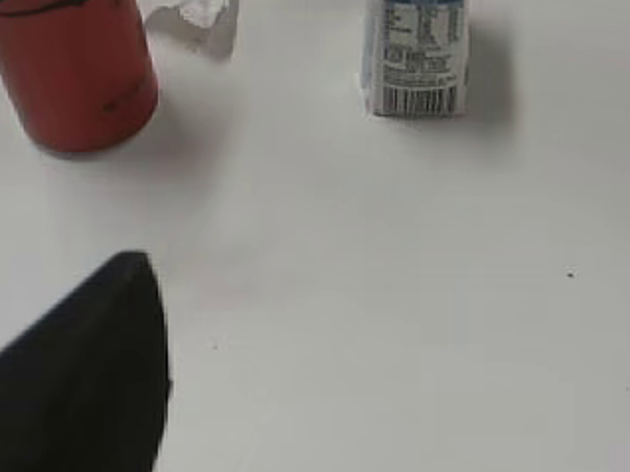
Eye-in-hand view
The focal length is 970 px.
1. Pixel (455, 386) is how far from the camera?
About 34.1 cm
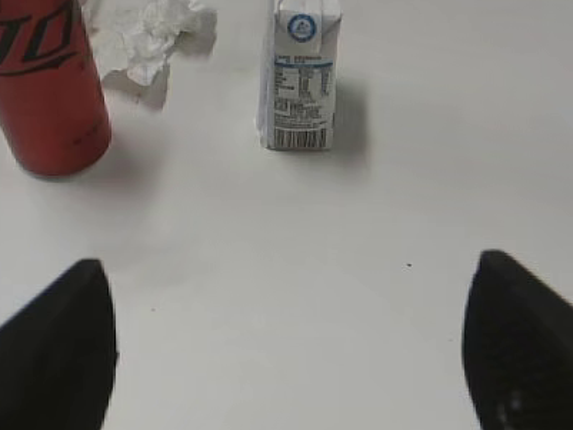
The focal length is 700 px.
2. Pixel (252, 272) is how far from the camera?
About 36.4 cm
